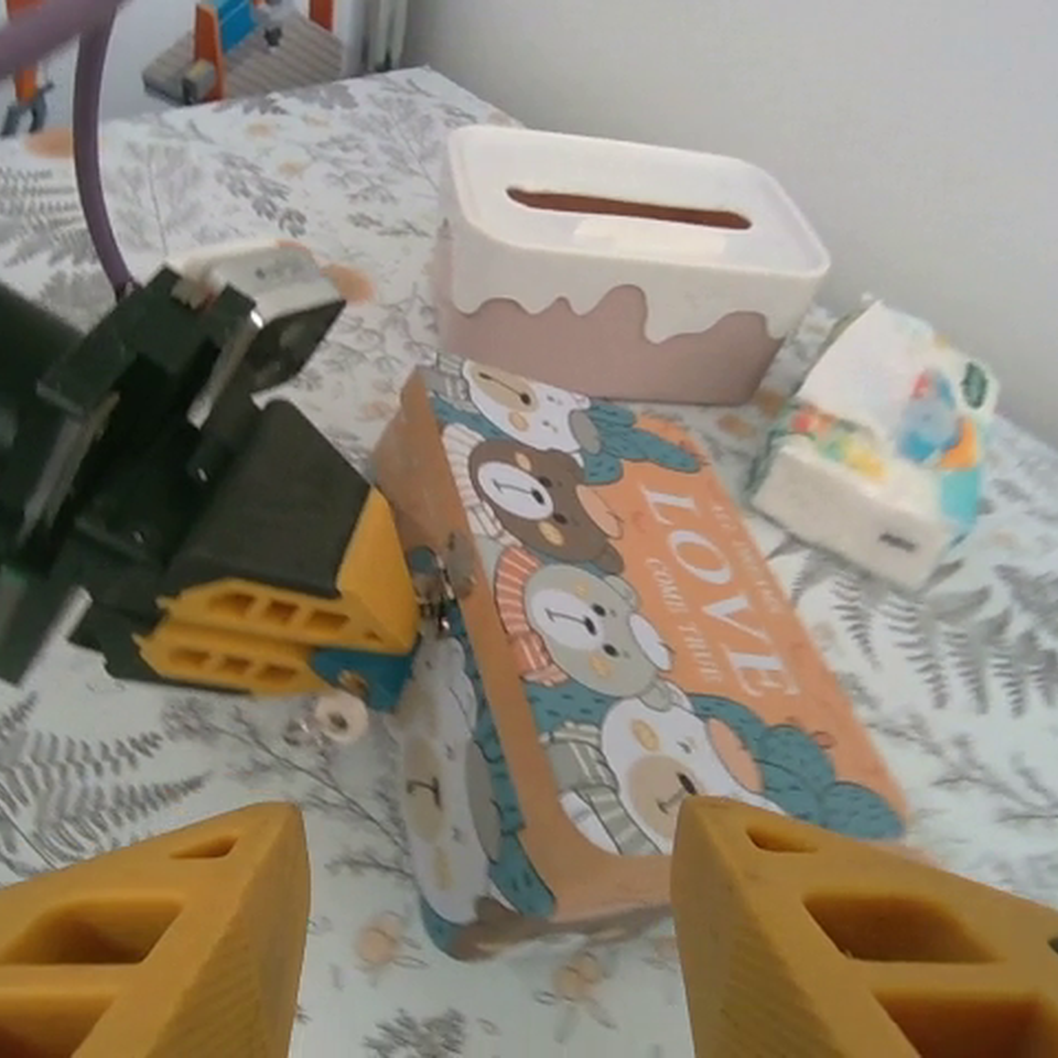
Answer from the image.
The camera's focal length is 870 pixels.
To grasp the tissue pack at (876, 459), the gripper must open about 10cm.
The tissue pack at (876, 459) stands 7cm high.
